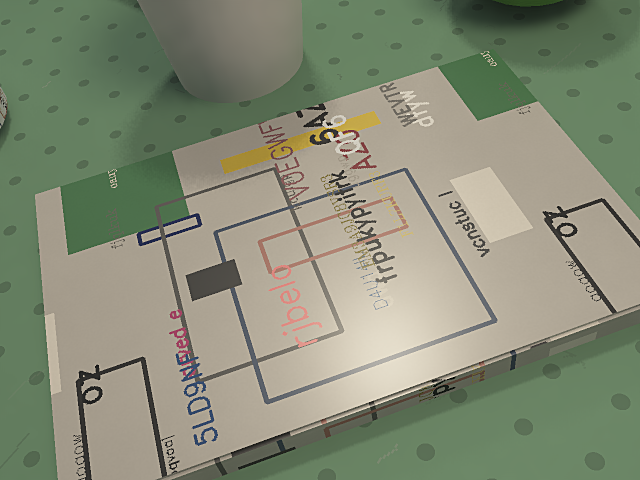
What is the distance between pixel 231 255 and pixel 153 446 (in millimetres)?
67

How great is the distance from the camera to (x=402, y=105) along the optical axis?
0.277 m

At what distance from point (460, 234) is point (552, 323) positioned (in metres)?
0.042

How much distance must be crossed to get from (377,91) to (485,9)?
7.9cm

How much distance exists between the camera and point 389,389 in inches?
7.95

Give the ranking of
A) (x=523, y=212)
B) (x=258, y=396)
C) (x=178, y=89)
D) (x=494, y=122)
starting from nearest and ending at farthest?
(x=258, y=396) → (x=523, y=212) → (x=494, y=122) → (x=178, y=89)

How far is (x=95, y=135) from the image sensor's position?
0.306m

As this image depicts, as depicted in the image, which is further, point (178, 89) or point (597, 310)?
point (178, 89)

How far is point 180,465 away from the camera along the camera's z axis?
19.6cm

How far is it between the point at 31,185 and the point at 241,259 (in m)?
0.107

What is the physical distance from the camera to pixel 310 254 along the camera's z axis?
0.776 ft

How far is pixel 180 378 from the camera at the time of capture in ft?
0.700

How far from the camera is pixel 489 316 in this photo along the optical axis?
213 mm

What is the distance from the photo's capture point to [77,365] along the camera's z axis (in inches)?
8.71

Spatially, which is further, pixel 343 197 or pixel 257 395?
pixel 343 197

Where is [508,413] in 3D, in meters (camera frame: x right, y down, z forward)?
(0.052, 0.048, 0.203)

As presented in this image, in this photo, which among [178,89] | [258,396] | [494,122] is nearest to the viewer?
[258,396]

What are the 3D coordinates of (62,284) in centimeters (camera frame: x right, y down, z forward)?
(-8.5, 1.5, 24.3)

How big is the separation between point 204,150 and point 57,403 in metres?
0.108

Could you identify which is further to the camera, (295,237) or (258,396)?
(295,237)

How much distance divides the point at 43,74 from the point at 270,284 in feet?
0.594

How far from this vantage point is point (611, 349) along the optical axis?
0.211 metres

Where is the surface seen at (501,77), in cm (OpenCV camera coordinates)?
(6.9, -6.2, 28.0)
